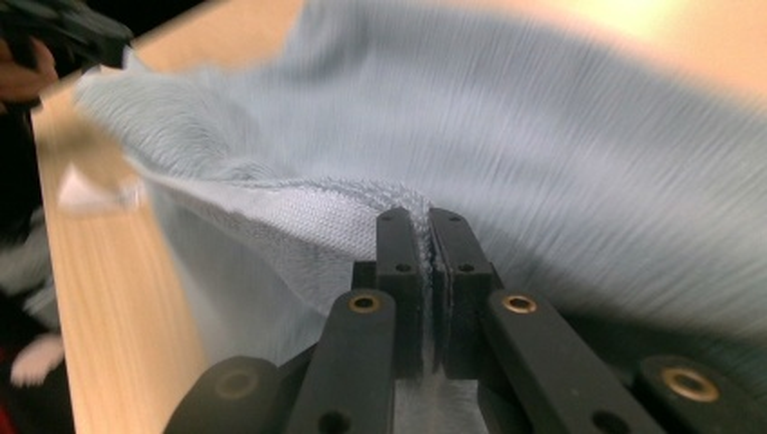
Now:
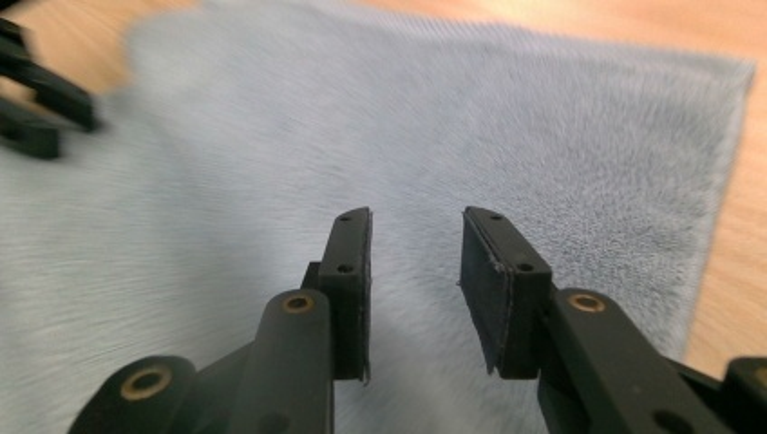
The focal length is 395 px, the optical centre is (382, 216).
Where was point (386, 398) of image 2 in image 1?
hidden
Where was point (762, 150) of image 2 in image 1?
out of view
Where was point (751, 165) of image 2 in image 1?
out of view
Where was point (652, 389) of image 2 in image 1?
on the gripper
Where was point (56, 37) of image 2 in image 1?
[202, 40]
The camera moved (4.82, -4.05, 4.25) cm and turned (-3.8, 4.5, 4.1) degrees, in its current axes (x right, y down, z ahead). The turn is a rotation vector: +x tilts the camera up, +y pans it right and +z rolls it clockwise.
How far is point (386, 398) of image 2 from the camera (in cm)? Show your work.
Same point in image 1: hidden, so can't triangulate
Estimated depth ≈ 13.2 cm
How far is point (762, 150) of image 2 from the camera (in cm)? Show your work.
Same point in image 1: out of view, so can't triangulate
Estimated depth ≈ 14.9 cm
